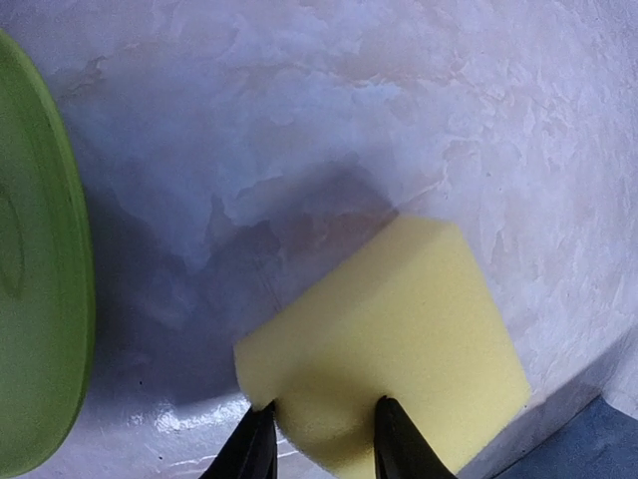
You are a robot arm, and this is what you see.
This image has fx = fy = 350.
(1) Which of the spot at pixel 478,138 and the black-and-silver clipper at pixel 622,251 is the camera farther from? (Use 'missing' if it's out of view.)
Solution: missing
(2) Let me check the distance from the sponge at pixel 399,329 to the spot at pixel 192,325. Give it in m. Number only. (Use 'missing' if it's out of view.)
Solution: 0.059
